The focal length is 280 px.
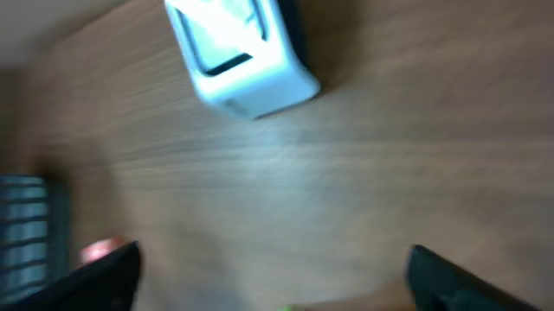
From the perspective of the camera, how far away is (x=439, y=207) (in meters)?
0.19

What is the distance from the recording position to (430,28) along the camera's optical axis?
197 millimetres

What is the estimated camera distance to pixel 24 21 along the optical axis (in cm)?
47.3

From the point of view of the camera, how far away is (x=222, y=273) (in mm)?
297

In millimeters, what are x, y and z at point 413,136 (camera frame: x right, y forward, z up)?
(100, 201, 13)

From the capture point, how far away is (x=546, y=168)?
0.16 m

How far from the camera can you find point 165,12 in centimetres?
36.5

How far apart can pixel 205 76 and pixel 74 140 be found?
41.5cm

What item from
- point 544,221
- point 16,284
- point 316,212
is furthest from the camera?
point 16,284

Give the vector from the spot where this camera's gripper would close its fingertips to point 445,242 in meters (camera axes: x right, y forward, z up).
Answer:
(0.116, 0.093, -0.025)

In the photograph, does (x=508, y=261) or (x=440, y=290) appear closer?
(x=440, y=290)

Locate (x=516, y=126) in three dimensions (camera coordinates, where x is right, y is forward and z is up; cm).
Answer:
(14.8, 17.0, 1.7)

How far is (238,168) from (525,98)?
0.23 meters

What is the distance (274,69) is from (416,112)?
10.6 centimetres

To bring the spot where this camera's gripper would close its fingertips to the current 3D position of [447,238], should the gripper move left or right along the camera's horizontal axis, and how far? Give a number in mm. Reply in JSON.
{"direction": "right", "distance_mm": 117}

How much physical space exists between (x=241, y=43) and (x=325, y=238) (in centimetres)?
16.8

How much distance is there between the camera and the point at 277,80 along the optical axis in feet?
0.67

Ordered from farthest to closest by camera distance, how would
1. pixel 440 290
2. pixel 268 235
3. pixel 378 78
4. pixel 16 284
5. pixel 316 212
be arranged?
pixel 16 284 > pixel 268 235 > pixel 316 212 > pixel 378 78 > pixel 440 290

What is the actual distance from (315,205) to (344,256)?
4.7cm

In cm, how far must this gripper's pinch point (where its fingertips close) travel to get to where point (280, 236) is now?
17.0

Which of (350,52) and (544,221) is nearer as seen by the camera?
(544,221)

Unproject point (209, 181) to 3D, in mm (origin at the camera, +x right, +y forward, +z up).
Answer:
(-71, 311, -30)

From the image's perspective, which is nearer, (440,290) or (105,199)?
(440,290)

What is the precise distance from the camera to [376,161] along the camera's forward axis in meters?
0.21

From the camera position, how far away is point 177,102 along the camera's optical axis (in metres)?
0.35

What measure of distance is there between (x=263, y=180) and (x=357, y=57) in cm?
13.7

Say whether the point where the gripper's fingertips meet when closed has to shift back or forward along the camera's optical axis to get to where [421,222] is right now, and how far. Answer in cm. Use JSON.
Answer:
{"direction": "forward", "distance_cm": 10.2}
